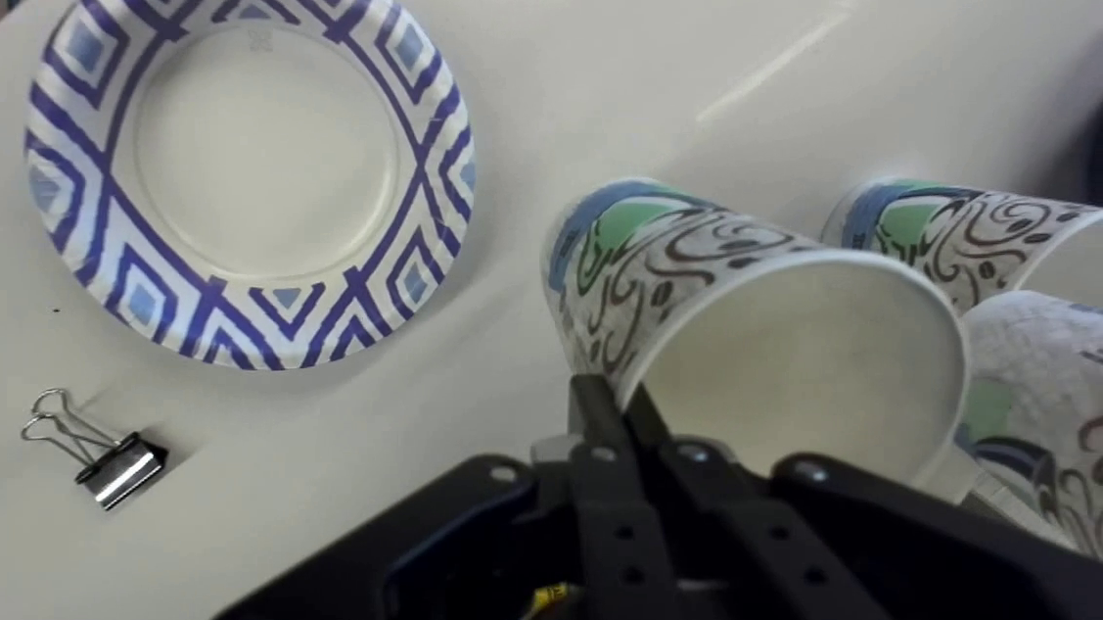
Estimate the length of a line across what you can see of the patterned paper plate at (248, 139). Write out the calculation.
Real size ≈ 14.9 cm
Edge pixels: (28, 172), (474, 172)
Apparent size = 474 - 28 = 446 px
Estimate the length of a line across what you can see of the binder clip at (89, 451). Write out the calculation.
Real size ≈ 5.4 cm
Edge pixels: (31, 415), (144, 485)
Apparent size = √((144 - 31)² + (485 - 415)²) = 133 px
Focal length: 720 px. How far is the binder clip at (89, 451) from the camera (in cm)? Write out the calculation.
Depth = focal length · real size / apparent size = 720 · 5.4 / 133 = 29.2 cm
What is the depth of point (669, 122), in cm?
31.5
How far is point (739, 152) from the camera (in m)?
0.329
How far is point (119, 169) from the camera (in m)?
0.261
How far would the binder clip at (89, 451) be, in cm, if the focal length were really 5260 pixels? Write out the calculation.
Depth = focal length · real size / apparent size = 5260 · 5.4 / 133 = 213.6 cm
